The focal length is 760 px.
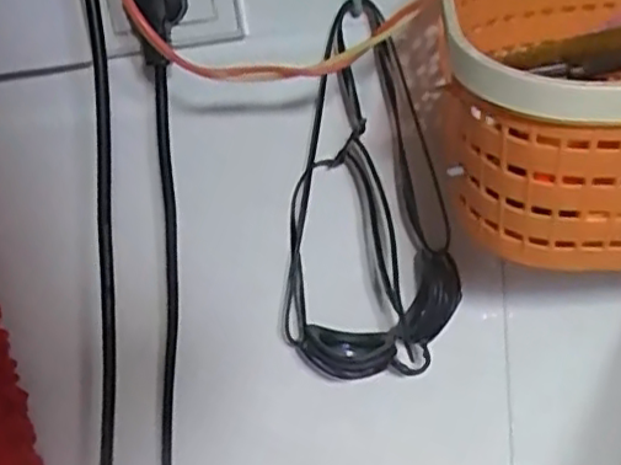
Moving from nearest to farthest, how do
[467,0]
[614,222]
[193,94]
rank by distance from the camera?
[614,222] → [467,0] → [193,94]

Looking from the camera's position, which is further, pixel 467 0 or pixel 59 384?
pixel 59 384

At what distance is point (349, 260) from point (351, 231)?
0.071ft

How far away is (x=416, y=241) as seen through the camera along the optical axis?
449 millimetres

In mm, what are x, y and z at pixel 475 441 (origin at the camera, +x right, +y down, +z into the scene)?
(107, 135, 493)

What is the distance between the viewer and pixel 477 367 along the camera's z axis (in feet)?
1.562

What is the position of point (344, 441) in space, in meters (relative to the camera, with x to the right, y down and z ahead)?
(0.023, 0.137, 0.499)

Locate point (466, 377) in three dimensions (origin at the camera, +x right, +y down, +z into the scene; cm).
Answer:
(9.9, 9.1, 47.8)

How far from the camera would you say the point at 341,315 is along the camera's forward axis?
1.647 feet

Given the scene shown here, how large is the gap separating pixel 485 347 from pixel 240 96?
0.214 meters

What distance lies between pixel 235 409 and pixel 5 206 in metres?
0.197

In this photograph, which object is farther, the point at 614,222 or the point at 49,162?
the point at 49,162

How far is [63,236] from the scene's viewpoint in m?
0.486

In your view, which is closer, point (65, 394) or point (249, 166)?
point (249, 166)

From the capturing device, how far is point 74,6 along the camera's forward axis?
42.4cm

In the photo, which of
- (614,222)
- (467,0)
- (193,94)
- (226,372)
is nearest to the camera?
(614,222)

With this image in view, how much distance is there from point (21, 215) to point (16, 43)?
109 millimetres

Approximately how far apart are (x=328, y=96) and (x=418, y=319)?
14.0cm

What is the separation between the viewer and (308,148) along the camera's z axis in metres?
0.441

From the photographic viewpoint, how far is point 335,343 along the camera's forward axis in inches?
18.40

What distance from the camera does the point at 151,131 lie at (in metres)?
0.455

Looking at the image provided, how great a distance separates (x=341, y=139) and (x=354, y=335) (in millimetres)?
122

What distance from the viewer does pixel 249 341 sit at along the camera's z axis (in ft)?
1.611
